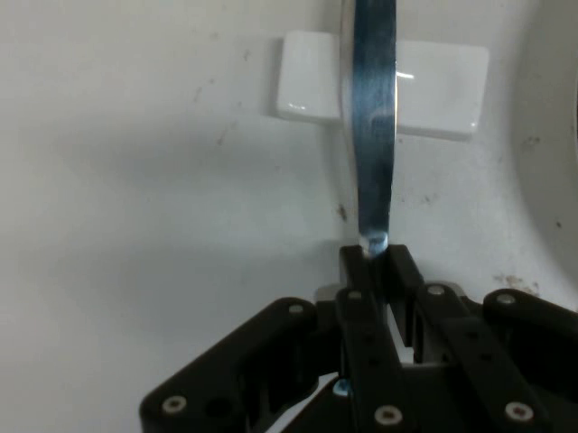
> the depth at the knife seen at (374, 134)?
18.8 centimetres.
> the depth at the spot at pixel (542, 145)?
20.7 centimetres.
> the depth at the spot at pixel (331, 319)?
14.7 centimetres.
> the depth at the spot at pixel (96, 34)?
22.8 centimetres.
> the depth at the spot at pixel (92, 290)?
23.6 centimetres.
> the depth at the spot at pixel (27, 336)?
24.2 centimetres.
